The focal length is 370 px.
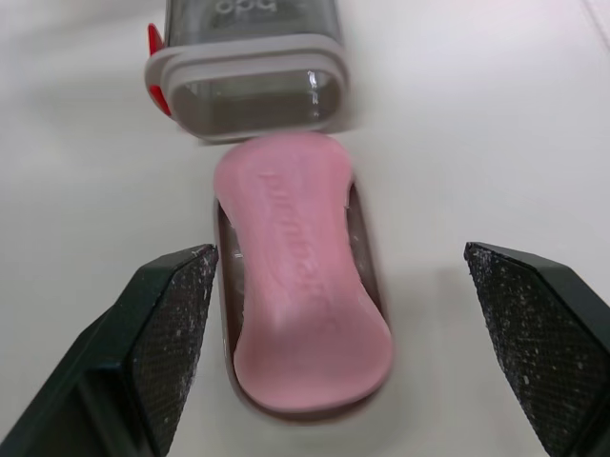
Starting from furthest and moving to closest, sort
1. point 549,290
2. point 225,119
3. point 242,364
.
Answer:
point 225,119 → point 242,364 → point 549,290

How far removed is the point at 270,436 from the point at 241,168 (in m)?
0.074

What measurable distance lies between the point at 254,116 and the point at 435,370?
0.323 ft

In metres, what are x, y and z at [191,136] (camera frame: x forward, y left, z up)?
(0.143, 0.044, 0.036)

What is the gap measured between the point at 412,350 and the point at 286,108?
0.089 metres

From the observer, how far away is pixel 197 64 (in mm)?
118

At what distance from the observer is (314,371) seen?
91mm

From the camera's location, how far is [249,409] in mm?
97

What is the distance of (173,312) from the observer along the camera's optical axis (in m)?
0.070

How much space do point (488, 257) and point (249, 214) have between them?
0.064 m

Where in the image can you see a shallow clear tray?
(366,248)

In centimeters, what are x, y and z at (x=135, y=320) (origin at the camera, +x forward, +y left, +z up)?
(6.1, 2.8, -1.5)

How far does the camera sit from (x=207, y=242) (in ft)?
0.406

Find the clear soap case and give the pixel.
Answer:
[249, 81]

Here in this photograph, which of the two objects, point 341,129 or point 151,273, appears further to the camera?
point 341,129

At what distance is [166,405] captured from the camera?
0.067m

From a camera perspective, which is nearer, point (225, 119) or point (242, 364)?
point (242, 364)

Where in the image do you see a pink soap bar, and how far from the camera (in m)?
[299, 276], 0.099 m

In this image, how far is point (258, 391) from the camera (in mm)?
90

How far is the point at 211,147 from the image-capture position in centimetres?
14.0
